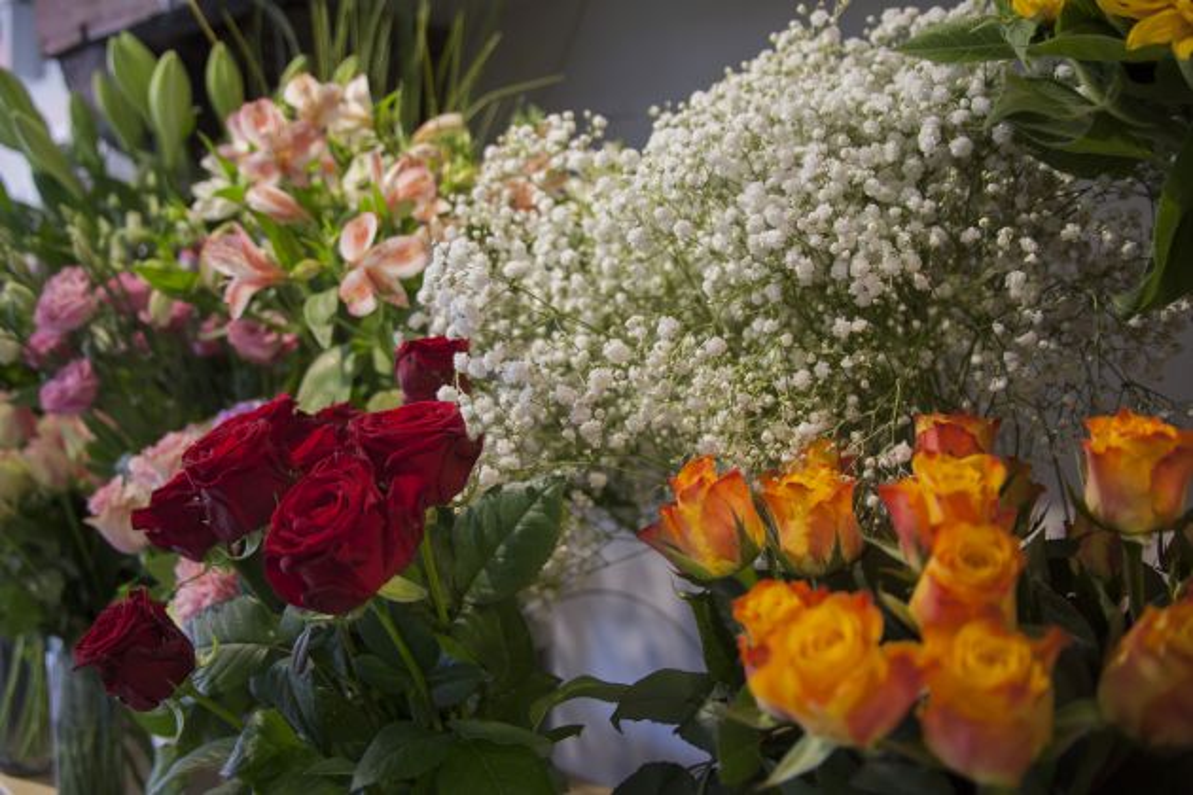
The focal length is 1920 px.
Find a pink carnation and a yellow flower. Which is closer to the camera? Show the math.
Pink carnation: pixel (260, 341), depth ≈ 117.1 cm
Yellow flower: pixel (834, 671), depth ≈ 59.3 cm
Compare the depths: 59.3 < 117.1
Answer: yellow flower
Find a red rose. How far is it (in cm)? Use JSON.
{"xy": [338, 538], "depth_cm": 72.1}
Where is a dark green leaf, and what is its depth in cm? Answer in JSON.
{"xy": [961, 42], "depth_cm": 83.0}
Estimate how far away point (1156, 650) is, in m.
0.61
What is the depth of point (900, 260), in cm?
84.5
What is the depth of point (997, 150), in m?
0.89
